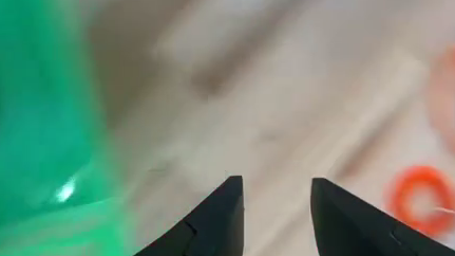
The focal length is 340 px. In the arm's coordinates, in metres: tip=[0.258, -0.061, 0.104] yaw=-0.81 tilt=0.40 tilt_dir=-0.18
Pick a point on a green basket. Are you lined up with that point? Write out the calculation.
Green basket: at (0, 101)
Where the gripper would land: (208, 149)
Offset right in the image: about -0.104 m
Offset up in the image: about 0.030 m
Image right, in the arm's axes = (cos(yaw), sin(yaw)) = (cos(-0.81), sin(-0.81)) = (0.689, -0.724)
Image up, in the arm's axes = (-sin(yaw), cos(yaw)) = (0.724, 0.689)
Move = offset right * image right + offset up * image up = -0.104 * (0.689, -0.724) + 0.030 * (0.724, 0.689) = (-0.050, 0.096) m
Goal = tip + move = (0.258, -0.061) + (-0.050, 0.096) = (0.208, 0.035) m
Distance to move = sqrt((-0.050)^2 + 0.096^2) = 0.108 m
Lined up (within 0.02 m)? 0.108 >= 0.02, so no
